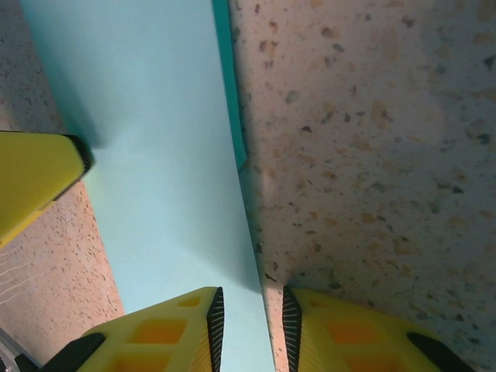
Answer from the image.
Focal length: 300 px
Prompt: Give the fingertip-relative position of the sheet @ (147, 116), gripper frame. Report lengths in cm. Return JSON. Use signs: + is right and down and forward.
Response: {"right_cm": -3.6, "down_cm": -4.9, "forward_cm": 3.4}

